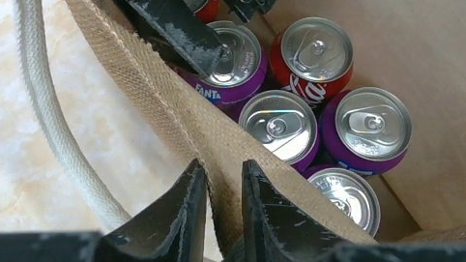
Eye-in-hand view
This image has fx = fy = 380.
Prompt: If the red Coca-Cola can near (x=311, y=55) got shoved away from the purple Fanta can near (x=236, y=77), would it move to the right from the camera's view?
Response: Yes

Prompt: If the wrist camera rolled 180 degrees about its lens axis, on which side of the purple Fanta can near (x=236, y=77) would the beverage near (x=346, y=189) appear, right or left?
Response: Left

